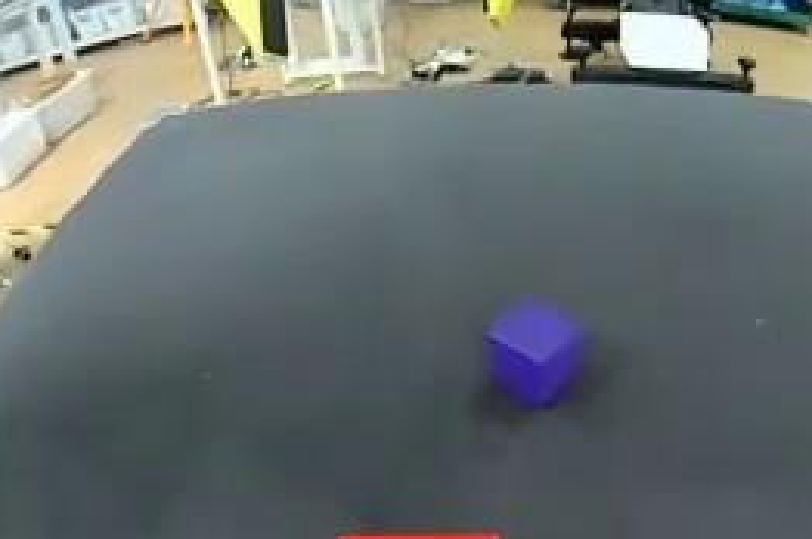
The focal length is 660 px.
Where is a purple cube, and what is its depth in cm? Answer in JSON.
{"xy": [534, 339], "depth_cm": 28.1}
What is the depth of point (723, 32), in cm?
292.7
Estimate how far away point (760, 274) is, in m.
0.342
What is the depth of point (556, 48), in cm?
275.9
